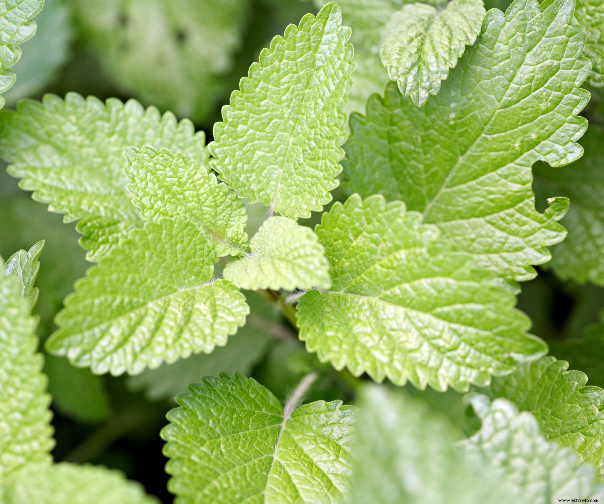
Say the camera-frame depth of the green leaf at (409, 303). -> About 6.9 in.
